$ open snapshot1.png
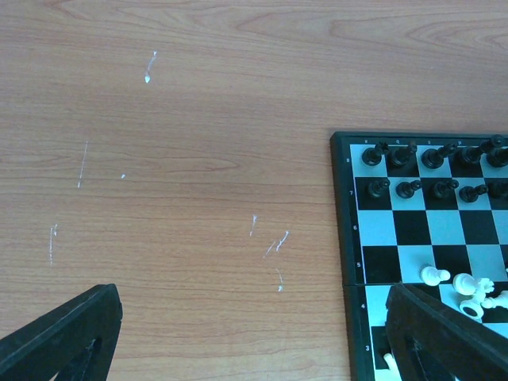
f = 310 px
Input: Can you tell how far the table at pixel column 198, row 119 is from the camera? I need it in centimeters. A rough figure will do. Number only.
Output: 31
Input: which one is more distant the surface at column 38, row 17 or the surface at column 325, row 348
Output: surface at column 38, row 17
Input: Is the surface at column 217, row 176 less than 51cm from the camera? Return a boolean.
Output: true
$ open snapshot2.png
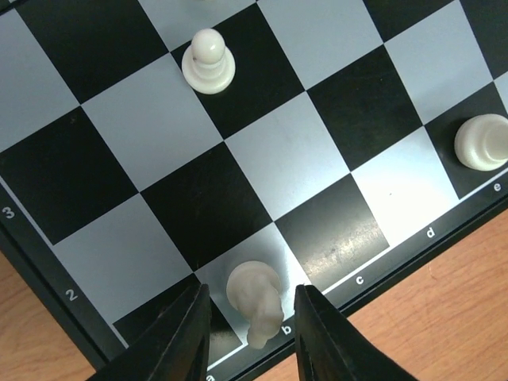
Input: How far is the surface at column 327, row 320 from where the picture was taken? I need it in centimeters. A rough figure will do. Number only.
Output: 7
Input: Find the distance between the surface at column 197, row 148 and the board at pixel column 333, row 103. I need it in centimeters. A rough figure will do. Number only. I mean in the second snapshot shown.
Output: 5
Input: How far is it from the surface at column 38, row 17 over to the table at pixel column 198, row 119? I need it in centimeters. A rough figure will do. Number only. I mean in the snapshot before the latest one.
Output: 21
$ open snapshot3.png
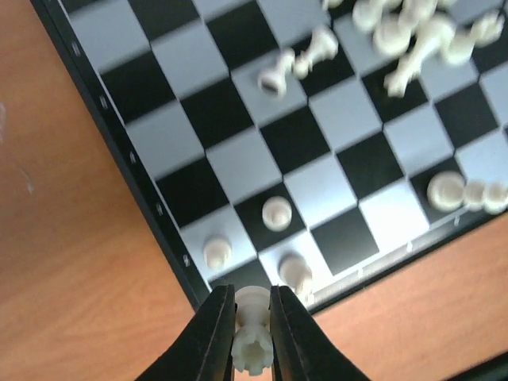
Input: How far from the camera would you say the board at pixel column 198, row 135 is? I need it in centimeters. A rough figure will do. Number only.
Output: 17
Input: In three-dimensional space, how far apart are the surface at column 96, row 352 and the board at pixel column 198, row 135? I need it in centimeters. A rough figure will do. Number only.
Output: 14
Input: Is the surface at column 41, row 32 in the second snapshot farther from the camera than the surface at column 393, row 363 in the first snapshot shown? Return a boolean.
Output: false
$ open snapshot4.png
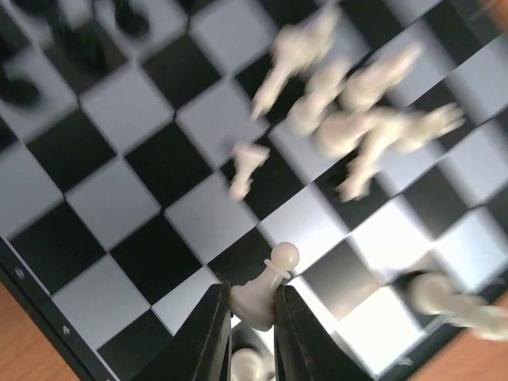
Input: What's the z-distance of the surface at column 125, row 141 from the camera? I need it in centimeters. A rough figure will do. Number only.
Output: 15
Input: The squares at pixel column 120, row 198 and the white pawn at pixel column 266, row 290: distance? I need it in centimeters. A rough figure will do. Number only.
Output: 9
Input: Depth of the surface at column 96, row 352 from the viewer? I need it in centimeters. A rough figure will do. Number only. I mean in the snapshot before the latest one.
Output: 19
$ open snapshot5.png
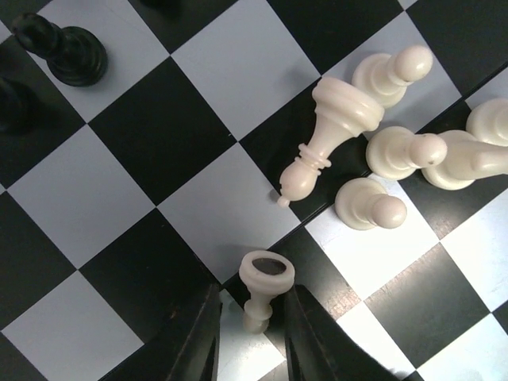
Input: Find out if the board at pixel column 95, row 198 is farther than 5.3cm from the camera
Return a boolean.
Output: true
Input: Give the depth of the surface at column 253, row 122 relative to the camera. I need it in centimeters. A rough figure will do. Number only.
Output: 9
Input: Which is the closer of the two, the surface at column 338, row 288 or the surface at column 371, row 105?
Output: surface at column 371, row 105
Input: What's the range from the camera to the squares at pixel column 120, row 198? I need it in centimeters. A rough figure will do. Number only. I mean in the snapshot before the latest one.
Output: 14
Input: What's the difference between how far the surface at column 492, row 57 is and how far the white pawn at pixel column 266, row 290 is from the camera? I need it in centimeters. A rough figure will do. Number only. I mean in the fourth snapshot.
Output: 7
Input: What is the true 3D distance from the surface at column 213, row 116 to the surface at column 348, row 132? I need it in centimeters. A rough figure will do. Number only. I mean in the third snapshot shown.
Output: 7
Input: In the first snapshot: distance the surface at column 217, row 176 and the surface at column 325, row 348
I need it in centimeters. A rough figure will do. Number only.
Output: 18
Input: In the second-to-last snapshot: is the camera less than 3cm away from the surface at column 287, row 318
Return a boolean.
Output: false
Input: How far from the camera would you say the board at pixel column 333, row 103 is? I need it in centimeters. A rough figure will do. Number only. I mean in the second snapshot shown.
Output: 10
